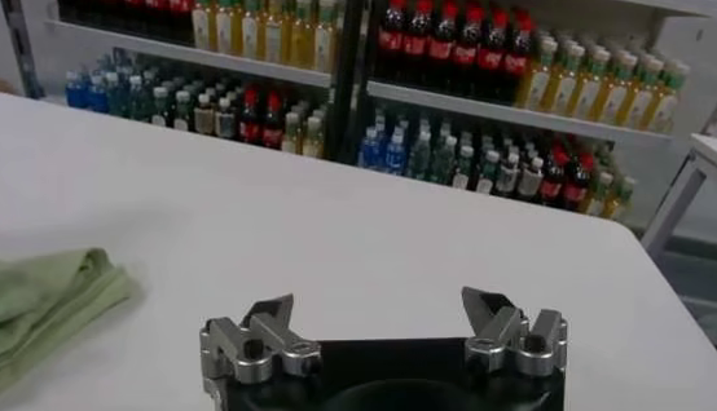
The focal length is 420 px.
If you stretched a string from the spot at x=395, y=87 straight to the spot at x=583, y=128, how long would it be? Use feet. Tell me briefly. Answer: Roughly 1.8 feet.
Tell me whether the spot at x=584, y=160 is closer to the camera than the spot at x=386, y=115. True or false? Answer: True
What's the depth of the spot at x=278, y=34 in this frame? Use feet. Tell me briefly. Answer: Approximately 4.1 feet.
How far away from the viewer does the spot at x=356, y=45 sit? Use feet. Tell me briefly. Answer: Depth: 3.7 feet.
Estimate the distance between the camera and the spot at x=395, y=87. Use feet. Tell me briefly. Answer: About 4.0 feet.
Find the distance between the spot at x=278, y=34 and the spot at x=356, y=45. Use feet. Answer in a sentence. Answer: It's about 0.9 feet.
